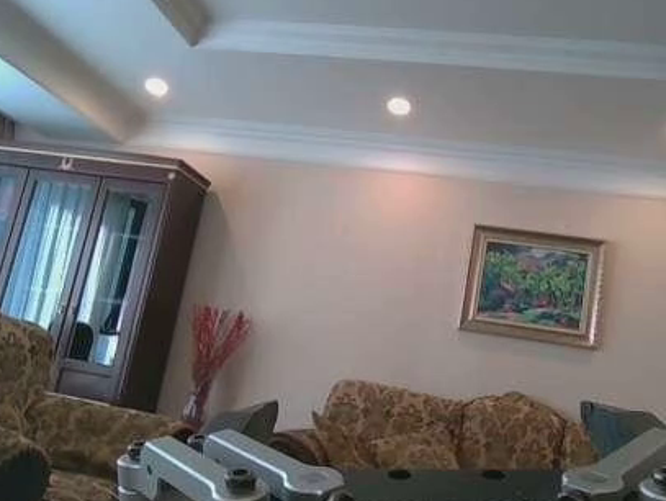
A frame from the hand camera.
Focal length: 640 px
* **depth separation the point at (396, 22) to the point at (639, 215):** 0.6 meters
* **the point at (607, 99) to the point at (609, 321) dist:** 1.3 meters
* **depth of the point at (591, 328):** 3.5 meters
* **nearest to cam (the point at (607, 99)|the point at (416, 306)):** the point at (607, 99)
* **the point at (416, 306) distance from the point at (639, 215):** 1.4 meters
